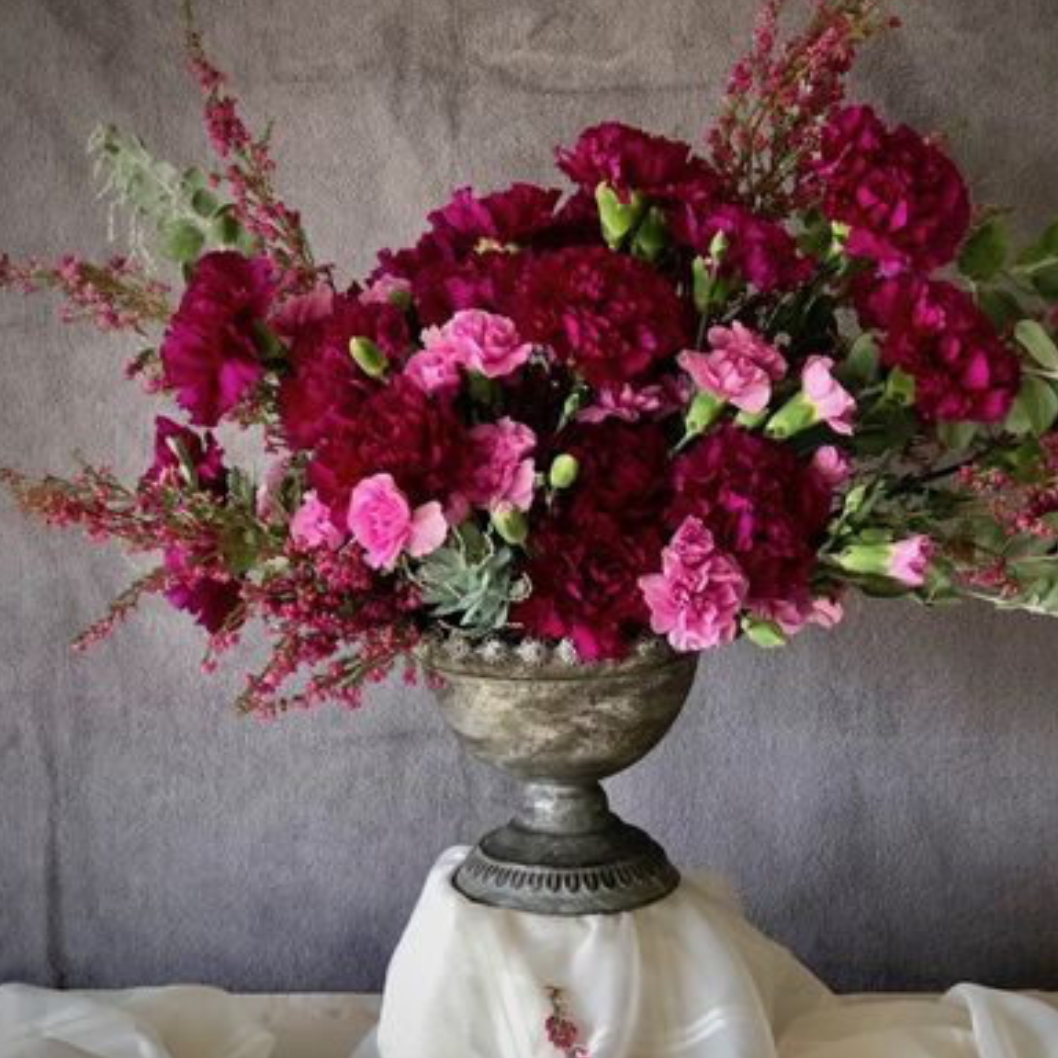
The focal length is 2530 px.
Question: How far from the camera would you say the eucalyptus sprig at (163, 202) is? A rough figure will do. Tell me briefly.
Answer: I'd say 119 cm.

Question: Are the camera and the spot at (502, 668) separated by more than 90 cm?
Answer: yes

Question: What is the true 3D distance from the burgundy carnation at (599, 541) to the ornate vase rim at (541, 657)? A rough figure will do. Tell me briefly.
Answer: It comes to 8 cm.

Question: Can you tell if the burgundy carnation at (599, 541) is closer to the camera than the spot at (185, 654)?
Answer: yes

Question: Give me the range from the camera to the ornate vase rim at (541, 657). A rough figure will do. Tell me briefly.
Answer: It's 112 cm away.

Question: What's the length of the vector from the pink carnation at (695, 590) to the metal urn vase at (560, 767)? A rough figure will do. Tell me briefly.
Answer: Somewhere around 15 cm.

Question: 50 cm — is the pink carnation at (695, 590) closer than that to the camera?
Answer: no

